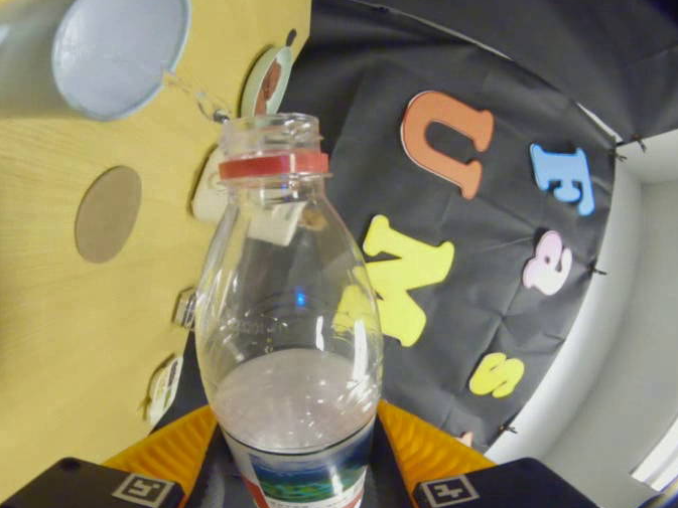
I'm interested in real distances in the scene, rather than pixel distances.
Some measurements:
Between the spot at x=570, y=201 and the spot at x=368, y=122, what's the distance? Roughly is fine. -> 89 centimetres
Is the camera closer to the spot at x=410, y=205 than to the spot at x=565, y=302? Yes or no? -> Yes
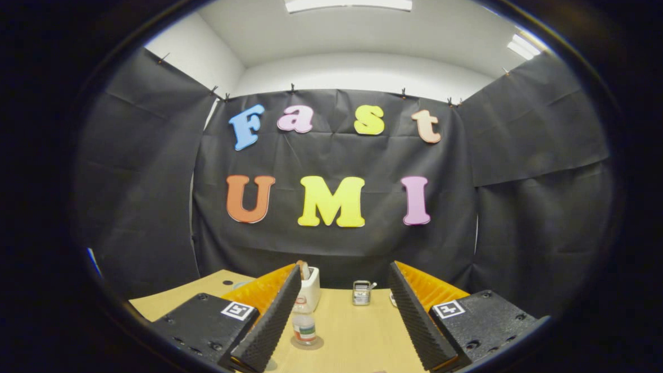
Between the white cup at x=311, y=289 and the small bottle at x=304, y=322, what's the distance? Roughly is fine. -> 23 centimetres
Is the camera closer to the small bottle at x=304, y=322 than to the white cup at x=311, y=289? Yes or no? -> Yes
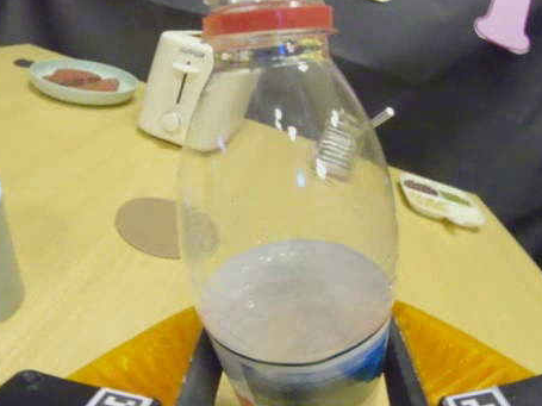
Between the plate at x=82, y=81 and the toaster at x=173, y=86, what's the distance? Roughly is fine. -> 25 centimetres
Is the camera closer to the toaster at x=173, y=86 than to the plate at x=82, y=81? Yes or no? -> Yes
